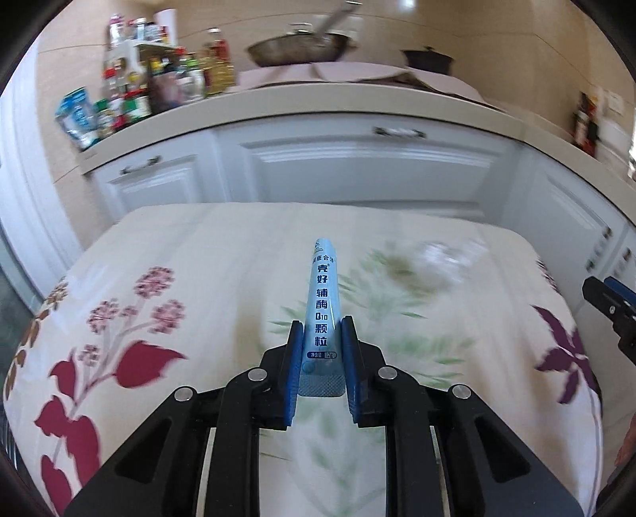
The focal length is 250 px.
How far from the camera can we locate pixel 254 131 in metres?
0.425

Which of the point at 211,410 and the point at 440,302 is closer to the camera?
the point at 211,410

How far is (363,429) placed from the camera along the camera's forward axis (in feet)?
0.428

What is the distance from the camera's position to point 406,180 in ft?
1.746

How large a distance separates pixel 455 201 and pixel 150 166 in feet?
2.552

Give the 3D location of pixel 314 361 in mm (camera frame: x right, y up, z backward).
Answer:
(-4, -44, -107)

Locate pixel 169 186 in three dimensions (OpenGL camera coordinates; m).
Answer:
(-0.352, 0.186, -0.460)

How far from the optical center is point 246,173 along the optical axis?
0.492 m

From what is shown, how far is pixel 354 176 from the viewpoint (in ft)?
1.696

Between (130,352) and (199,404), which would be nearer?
(199,404)

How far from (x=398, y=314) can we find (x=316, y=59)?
65.5 cm

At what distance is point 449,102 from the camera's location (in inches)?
15.09

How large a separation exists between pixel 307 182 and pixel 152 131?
376 mm

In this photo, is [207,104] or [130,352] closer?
[130,352]

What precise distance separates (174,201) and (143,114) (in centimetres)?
24.9

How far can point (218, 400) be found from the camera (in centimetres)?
6.8

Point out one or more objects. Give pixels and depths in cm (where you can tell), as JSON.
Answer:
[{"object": "crumpled clear plastic wrapper", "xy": [441, 259]}, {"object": "light blue stick sachet", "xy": [323, 302], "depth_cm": 12.4}, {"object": "floral tablecloth", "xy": [207, 254], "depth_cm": 26.8}]

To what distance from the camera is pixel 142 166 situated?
40.2 cm
